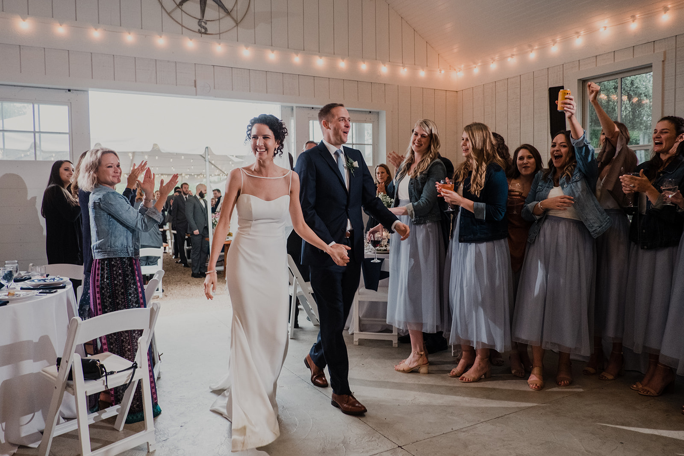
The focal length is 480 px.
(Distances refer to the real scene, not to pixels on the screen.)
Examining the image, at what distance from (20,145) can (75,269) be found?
2538 mm

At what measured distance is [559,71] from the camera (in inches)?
247

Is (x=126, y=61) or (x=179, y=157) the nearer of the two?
(x=126, y=61)

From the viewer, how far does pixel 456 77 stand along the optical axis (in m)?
7.95

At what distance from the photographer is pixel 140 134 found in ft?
39.1

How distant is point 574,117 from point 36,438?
373 centimetres

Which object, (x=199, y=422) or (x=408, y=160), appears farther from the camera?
(x=408, y=160)

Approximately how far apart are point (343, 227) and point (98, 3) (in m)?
4.73

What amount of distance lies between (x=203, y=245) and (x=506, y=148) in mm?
6332

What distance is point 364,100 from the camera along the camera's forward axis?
7.33 m

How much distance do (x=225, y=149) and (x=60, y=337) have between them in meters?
6.25

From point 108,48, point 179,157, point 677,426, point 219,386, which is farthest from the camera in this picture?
point 179,157

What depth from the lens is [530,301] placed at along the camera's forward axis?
343 cm

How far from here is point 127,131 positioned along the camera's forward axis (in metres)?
11.8

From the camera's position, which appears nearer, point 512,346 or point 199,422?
point 199,422

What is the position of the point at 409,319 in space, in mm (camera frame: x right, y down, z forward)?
(512, 688, 3648)

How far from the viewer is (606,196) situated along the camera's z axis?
353cm

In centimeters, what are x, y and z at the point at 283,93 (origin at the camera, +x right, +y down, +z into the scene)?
(-83, -189, 679)

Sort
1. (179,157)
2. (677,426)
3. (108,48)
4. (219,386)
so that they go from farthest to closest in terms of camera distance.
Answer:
(179,157) → (108,48) → (219,386) → (677,426)

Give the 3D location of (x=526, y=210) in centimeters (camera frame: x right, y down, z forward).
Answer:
(135, -13, 352)

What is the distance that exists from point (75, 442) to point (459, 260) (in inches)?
105

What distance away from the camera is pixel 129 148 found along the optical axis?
8211 mm

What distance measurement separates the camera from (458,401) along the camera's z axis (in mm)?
3170
